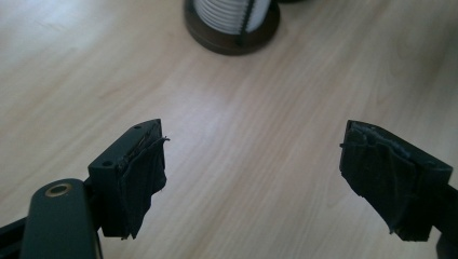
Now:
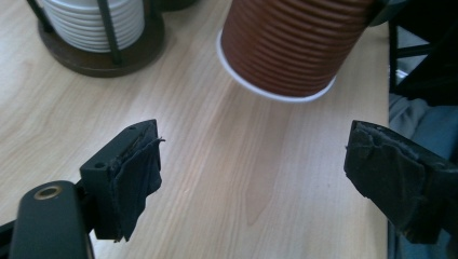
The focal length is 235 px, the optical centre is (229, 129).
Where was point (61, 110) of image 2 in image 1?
[189, 75]
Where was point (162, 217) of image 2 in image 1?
[256, 180]
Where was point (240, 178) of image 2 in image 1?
[326, 165]
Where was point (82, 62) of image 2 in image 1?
[211, 39]
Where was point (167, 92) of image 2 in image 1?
[274, 76]
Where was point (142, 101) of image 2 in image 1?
[251, 80]
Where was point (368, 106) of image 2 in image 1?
out of view
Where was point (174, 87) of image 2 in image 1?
[280, 73]
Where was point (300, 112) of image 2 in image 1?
[395, 118]
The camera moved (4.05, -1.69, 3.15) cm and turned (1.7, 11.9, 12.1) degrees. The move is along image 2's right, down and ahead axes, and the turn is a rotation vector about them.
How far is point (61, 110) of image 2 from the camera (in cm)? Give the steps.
Same point in image 1: (189, 75)
Lens distortion: small
Without the rotation = (189, 75) rotated by (-1.7, -11.9, -12.1) degrees = (126, 94)
Parallax in x = 126 - 61 = 65 px
Pixels from centre = 126 - 229 = -103 px
Depth = (focal length · move right - pixels from centre · move ahead) / parallax = (235 · 4.05 - (-103) · 3.15) / 65 = (951.75 - (-324.45)) / 65 = 1276.2 / 65 = 19.6 cm
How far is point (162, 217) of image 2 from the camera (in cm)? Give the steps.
Same point in image 1: (256, 180)
Lens distortion: small
Without the rotation = (256, 180) rotated by (-1.7, -11.9, -12.1) degrees = (218, 185)
Parallax in x = 218 - 162 = 56 px
Pixels from centre = 218 - 229 = -11 px
Depth = (focal length · move right - pixels from centre · move ahead) / parallax = (235 · 4.05 - (-11) · 3.15) / 56 = (951.75 - (-34.65)) / 56 = 986.4 / 56 = 17.6 cm
